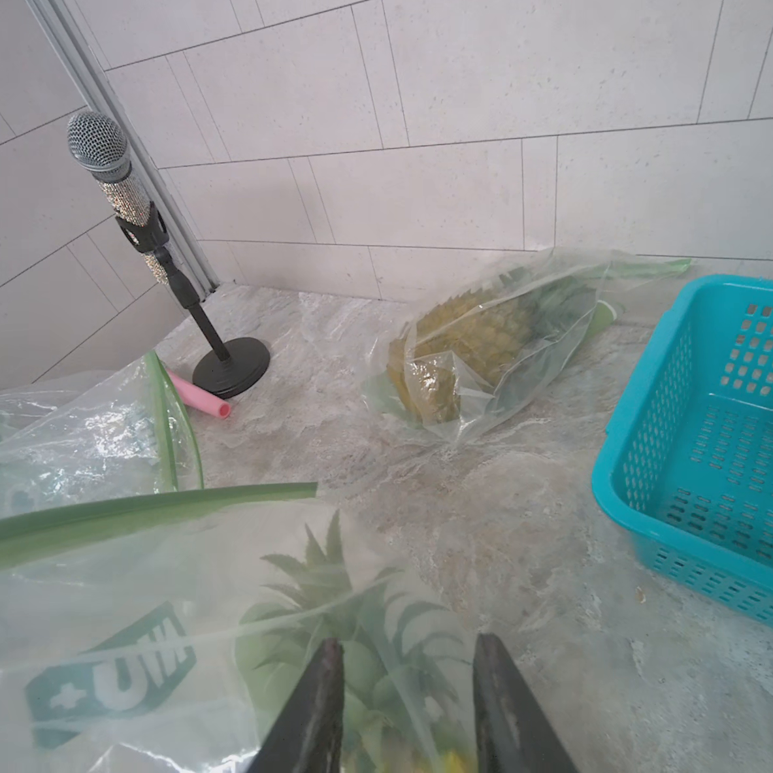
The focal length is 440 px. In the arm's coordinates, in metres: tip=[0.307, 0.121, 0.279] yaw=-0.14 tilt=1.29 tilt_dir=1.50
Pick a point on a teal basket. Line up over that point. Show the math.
Teal basket: pixel (660, 396)
Spot straight below the gripper: below the picture
Error right in the picture ≈ 0.167 m
Error up in the picture ≈ 0.229 m
Picture right, in the arm's axes = (cos(yaw), sin(yaw)) = (cos(-0.14), sin(-0.14)) = (0.990, -0.140)
Picture up, in the arm's axes = (-sin(yaw), cos(yaw)) = (0.140, 0.990)
Move = error right × picture right + error up × picture up = 0.167 × (0.990, -0.140) + 0.229 × (0.140, 0.990) = (0.197, 0.203) m
New position = tip + move = (0.307, 0.121) + (0.197, 0.203) = (0.504, 0.324) m
Length of the move = √(0.197² + 0.203²) = 0.283 m
Lined up before moving (within 0.02 m)? 0.283 ≥ 0.02, so no
